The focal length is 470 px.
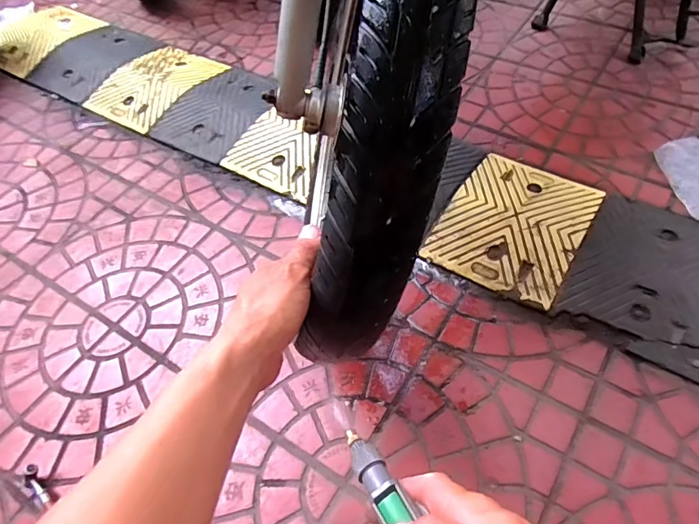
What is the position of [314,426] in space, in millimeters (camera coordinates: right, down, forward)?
(-47, 244, 706)

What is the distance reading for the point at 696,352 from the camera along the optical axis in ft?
2.074

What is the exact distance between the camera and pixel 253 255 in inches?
35.95

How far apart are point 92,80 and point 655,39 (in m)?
1.432

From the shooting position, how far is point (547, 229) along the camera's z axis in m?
0.780

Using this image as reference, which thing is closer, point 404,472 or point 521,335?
point 404,472

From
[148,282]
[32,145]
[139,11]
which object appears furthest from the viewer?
[139,11]

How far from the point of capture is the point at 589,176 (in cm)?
86.6

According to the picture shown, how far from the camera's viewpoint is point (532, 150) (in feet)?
3.045

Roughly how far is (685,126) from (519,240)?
49.3 centimetres

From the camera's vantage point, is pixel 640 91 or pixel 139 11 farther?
pixel 139 11

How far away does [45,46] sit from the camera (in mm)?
1472

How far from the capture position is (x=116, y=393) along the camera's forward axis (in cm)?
80.5

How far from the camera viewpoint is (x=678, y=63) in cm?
99.5

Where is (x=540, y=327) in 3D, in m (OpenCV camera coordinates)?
(0.309, 0.106, 0.714)

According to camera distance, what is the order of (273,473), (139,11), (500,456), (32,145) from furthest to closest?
(139,11), (32,145), (273,473), (500,456)

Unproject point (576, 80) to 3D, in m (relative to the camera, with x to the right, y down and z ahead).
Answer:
(0.534, -0.426, 1.032)

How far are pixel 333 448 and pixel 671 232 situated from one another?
2.182ft

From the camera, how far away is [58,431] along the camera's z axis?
0.779 metres

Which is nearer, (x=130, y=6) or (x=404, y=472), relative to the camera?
(x=404, y=472)

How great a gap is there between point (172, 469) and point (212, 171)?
0.880 meters

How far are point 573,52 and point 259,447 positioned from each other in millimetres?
1109

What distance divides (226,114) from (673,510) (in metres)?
1.122
